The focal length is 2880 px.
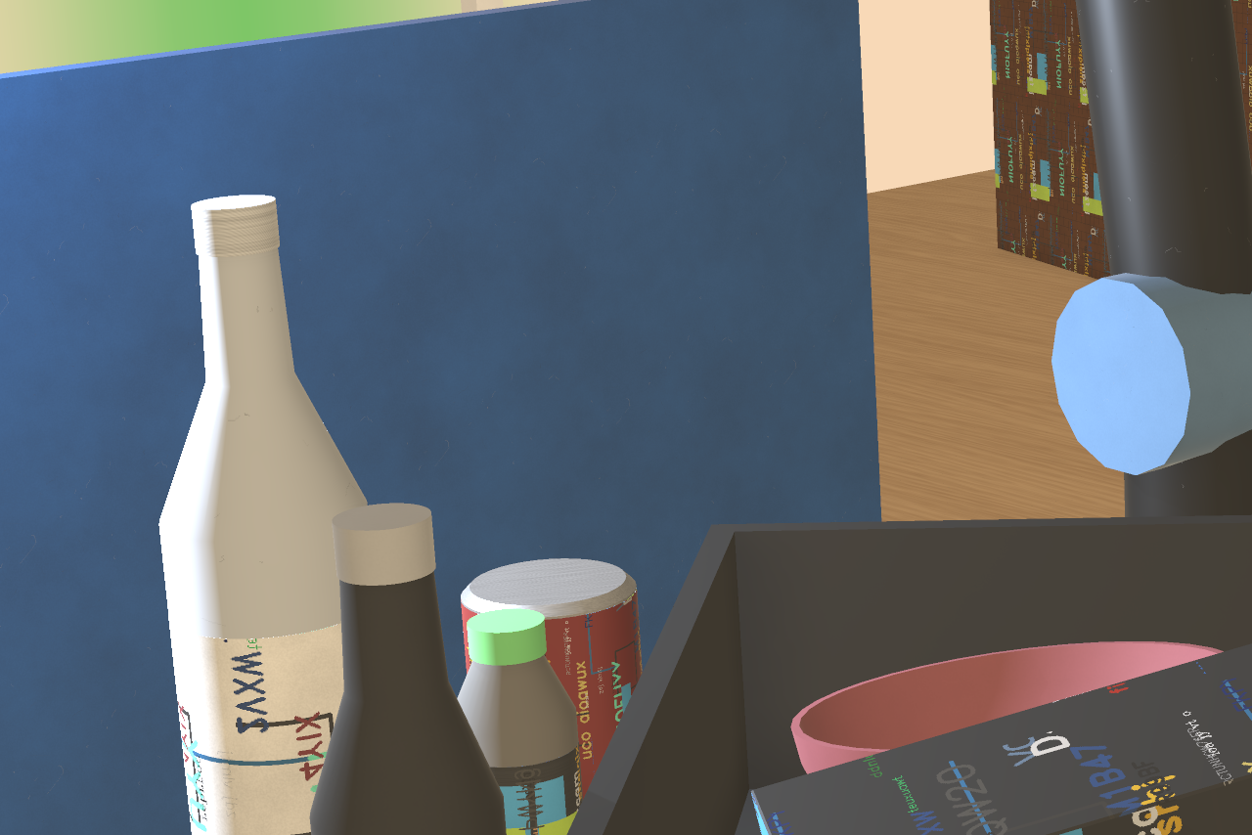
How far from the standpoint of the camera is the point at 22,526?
1419mm

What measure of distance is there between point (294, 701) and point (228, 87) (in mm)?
501

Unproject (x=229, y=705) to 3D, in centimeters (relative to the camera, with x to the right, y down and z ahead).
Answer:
(-14.2, 10.3, 103.3)

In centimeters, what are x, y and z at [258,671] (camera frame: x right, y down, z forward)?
(-13.1, 9.1, 102.8)

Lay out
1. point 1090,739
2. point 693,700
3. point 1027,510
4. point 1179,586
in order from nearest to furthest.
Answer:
point 1090,739 < point 693,700 < point 1179,586 < point 1027,510

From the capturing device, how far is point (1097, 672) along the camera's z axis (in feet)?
3.556

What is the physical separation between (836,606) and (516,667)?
185mm

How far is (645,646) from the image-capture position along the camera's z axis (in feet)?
5.448

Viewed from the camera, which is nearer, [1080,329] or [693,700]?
[693,700]

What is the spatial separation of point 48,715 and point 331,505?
0.468 metres

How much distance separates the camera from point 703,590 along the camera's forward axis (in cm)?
114.8

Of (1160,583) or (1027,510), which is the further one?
(1027,510)

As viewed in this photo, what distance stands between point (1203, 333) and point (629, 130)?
47.1 cm

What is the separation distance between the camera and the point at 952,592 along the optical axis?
1218 millimetres

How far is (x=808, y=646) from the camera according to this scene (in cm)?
123.5

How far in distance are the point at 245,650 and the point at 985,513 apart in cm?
322.3

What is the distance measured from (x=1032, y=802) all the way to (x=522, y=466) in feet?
2.476

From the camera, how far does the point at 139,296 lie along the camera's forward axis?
4.713ft

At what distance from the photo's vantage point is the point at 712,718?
45.24 inches

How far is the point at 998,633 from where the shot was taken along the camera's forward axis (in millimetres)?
1220

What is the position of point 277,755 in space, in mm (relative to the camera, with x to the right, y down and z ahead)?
(-125, 122, 1035)

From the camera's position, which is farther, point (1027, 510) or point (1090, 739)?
point (1027, 510)

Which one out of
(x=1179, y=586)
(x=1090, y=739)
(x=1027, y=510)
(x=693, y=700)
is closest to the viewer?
(x=1090, y=739)
